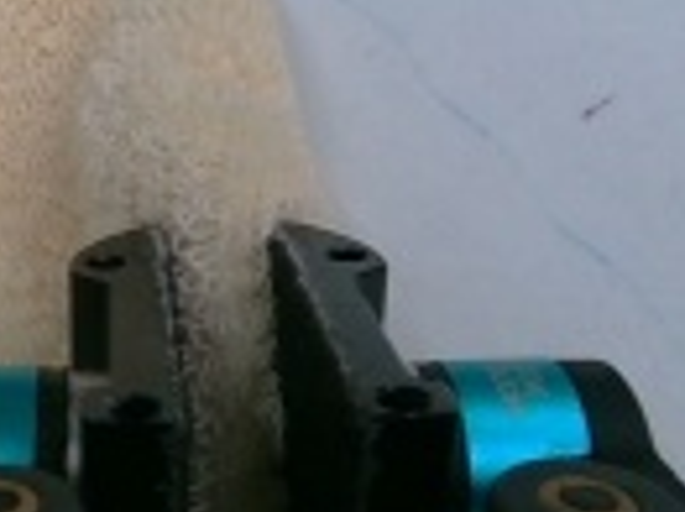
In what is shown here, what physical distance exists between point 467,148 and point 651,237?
0.067ft

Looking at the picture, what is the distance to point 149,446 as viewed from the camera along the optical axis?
0.075m

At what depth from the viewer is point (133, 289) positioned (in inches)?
3.54

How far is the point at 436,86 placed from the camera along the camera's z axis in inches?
5.20

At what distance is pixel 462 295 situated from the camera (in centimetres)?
12.1

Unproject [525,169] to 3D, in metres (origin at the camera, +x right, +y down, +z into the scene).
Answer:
(0.019, -0.009, 0.128)

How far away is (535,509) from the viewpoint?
7.2cm

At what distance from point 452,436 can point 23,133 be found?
0.207ft

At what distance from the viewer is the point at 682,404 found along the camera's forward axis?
0.118 m

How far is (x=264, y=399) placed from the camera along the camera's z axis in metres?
0.098

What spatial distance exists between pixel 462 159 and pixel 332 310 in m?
0.044

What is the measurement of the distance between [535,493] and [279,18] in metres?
0.070

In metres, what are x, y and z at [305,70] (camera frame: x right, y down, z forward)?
(-0.004, -0.020, 0.125)

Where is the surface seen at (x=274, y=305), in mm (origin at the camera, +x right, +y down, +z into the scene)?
(-6, 4, 100)

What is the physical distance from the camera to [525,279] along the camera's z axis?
0.123 metres

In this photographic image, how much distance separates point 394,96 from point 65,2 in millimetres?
38

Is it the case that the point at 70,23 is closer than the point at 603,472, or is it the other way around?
the point at 603,472

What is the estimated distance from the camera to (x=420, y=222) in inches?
4.89
